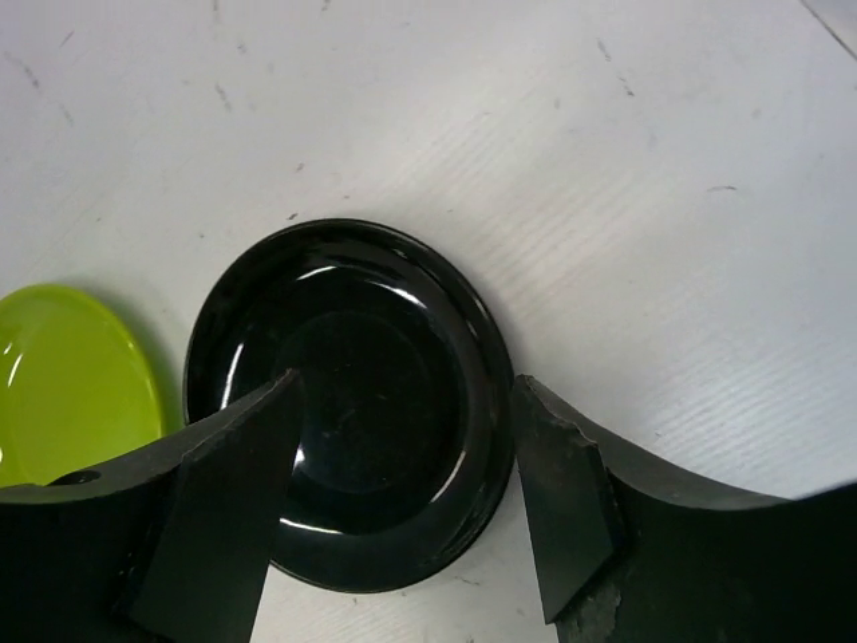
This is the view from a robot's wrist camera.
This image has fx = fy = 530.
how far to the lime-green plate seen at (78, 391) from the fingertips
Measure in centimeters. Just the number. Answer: 22
